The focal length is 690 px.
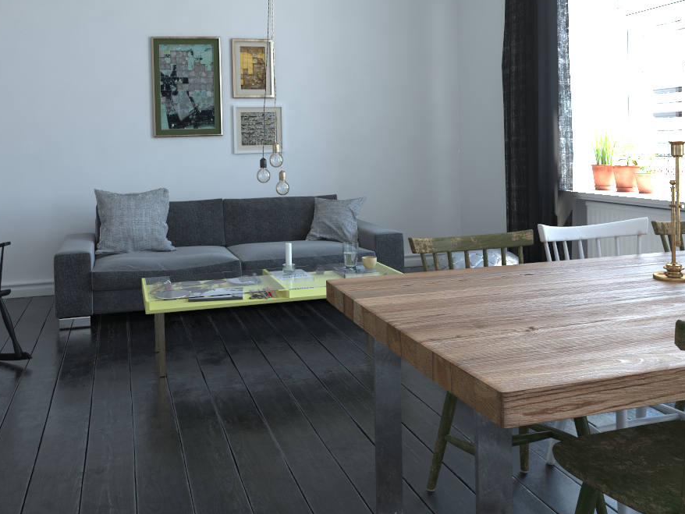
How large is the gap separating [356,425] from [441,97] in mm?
3996

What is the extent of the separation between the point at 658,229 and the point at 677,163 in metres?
0.57

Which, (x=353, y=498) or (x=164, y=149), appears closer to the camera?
(x=353, y=498)

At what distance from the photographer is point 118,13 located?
5.22 m

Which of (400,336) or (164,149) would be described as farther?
(164,149)

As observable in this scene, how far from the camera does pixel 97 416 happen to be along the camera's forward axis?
3.02 m

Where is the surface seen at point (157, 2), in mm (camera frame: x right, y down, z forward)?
(-1497, -2040, 5293)

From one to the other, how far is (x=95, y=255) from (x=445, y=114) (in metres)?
3.27

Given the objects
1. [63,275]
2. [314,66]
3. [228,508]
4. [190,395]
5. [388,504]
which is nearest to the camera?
[388,504]

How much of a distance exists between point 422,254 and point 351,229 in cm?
304

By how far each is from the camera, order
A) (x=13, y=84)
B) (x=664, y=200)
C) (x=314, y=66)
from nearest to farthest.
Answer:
1. (x=664, y=200)
2. (x=13, y=84)
3. (x=314, y=66)

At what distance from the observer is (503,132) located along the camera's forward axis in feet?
18.3

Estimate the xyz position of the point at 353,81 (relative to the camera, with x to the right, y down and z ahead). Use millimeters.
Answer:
(95, -1536, 5901)

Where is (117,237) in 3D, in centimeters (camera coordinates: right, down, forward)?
(-158, -14, 481)

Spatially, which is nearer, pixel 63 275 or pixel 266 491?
pixel 266 491

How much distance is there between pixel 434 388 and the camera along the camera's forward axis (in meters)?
3.29

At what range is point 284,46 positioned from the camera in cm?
567

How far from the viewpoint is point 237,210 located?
5.37 meters

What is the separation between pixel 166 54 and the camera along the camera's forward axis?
17.6ft

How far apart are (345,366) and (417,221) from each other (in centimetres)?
290

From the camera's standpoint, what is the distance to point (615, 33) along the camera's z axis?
16.0ft

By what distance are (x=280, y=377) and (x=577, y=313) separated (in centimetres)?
200

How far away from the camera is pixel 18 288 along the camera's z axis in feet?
17.4
